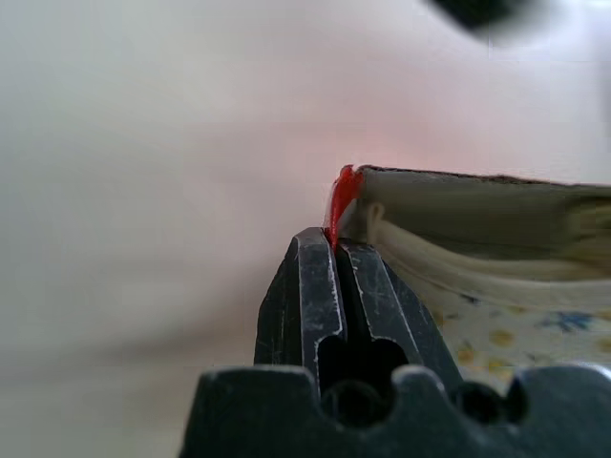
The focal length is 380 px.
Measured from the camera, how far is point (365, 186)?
0.342ft

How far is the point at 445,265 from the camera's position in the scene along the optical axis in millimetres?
109

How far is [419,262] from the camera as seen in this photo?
4.26 inches

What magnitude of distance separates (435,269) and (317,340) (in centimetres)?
6.2

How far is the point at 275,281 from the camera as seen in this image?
7.5 centimetres

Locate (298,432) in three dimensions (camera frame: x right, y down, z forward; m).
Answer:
(0.000, 0.024, 0.045)

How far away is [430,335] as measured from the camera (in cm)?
6.3

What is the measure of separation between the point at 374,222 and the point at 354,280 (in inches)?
1.51

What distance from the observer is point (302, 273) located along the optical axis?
2.76 inches

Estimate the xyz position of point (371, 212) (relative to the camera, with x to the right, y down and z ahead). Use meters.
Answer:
(0.020, -0.005, 0.105)

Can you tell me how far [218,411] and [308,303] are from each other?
2.4cm

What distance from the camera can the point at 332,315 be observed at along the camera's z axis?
0.206ft

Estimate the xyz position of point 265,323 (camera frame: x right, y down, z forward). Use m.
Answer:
(-0.006, 0.017, 0.068)

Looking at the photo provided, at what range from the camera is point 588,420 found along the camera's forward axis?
46mm

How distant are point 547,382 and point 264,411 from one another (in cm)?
3.7

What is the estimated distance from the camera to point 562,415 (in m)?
0.05

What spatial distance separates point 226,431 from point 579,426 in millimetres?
42
